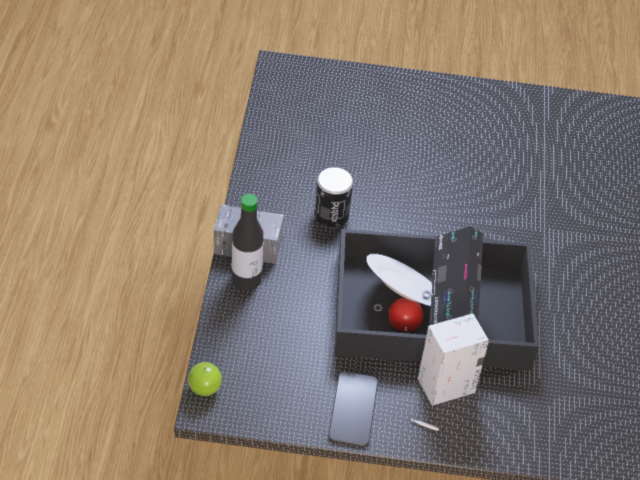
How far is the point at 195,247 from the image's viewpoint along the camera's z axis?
3.876 meters

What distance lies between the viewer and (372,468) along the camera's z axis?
341.3 centimetres

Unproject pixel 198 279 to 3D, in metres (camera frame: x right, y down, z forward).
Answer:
(-0.349, 0.113, 3.796)

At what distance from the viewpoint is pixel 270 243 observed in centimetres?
262.7

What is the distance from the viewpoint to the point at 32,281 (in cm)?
375.1

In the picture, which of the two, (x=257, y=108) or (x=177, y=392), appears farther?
(x=177, y=392)

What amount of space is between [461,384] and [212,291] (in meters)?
0.529

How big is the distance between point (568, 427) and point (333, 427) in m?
0.439

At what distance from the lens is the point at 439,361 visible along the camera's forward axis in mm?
2373

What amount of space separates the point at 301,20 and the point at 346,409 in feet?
7.948

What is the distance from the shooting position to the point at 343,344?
2.500 meters

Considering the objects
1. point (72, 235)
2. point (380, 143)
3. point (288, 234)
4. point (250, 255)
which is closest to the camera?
point (250, 255)

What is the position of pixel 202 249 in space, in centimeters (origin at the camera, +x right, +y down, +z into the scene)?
(-34.4, 2.8, 387.2)

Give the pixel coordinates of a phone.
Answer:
(353, 409)

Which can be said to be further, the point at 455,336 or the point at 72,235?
the point at 72,235

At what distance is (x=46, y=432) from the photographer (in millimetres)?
3421

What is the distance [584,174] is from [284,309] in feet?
2.531

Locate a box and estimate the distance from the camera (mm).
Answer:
(452, 359), 2370 mm

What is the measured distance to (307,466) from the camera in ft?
11.168
